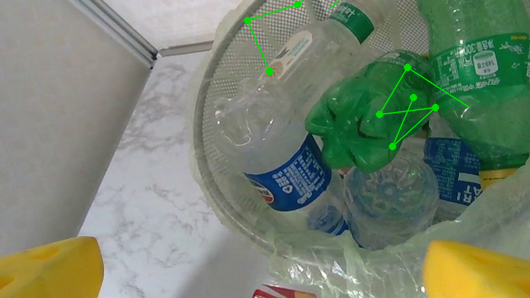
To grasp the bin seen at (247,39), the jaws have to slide left.
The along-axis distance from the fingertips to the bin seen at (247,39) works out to 26.2 cm.
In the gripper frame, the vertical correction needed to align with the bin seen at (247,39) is 0.1 cm up.
